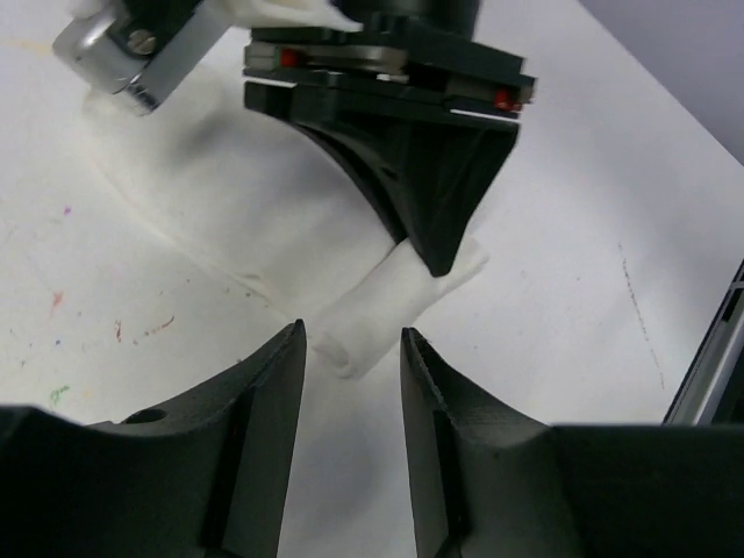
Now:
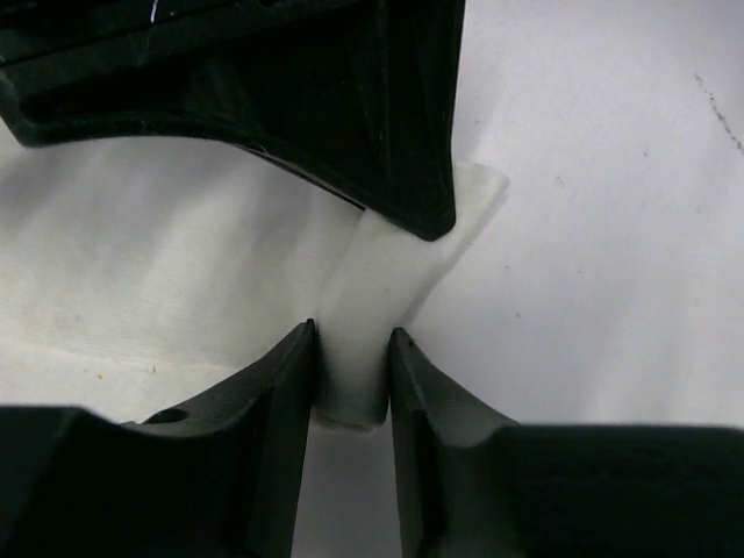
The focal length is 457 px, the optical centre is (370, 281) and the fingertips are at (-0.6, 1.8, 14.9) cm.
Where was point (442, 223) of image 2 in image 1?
[444, 268]
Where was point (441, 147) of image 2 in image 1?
[463, 220]
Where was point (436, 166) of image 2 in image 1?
[457, 231]
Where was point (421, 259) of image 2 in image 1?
[428, 284]
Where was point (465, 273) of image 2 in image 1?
[447, 306]
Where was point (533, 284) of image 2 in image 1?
[489, 330]
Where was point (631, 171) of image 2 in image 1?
[567, 285]
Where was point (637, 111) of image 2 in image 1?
[580, 251]
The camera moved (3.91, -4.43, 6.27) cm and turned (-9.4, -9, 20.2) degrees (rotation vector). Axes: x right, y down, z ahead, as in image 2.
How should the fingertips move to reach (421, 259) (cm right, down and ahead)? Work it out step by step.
Same point in image 1: (428, 284)
Lens distortion: small
With the camera's turn undone = (428, 284) rotated by (9.4, 9, -20.2) degrees = (487, 174)
Disparity in y = 174 − 259 = -85 px
Pixels from centre = 174 − 281 = -107 px
Depth = (focal length × move down − pixels from centre × move ahead) ÷ disparity = (457 × (-4.43) − (-107) × 6.27) ÷ (-85) = (-2024.51 − (-670.89)) ÷ (-85) = -1353.62 ÷ (-85) = 15.9 cm
Right of the camera = (x − centre x) × depth ÷ focal length = (421 − 370) × 15.9 ÷ 457 = 1.8 cm
Down from the camera = (y − centre y) × depth ÷ focal length = (259 − 281) × 15.9 ÷ 457 = -0.8 cm
From the fingertips = (right, down, depth) − fingertips = (1.8, -0.8, 15.9) − (-0.6, 1.8, 14.9) = (2.4, -2.6, 1.0) cm
Between the fingers? no
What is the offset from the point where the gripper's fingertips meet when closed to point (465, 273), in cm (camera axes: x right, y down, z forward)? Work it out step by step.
Same point in image 1: (447, 306)
Lens distortion: small
With the camera's turn undone = (447, 306) rotated by (9.4, 9, -20.2) degrees = (514, 189)
Disparity in y = 189 − 273 = -84 px
Pixels from centre = 189 − 281 = -92 px
Depth = (focal length × move down − pixels from centre × move ahead) ÷ disparity = (457 × (-4.43) − (-92) × 6.27) ÷ (-84) = (-2024.51 − (-576.84)) ÷ (-84) = -1447.67 ÷ (-84) = 17.2 cm
Right of the camera = (x − centre x) × depth ÷ focal length = (465 − 370) × 17.2 ÷ 457 = 3.6 cm
Down from the camera = (y − centre y) × depth ÷ focal length = (273 − 281) × 17.2 ÷ 457 = -0.3 cm
From the fingertips = (right, down, depth) − fingertips = (3.6, -0.3, 17.2) − (-0.6, 1.8, 14.9) = (4.2, -2.1, 2.3) cm
Between the fingers? no
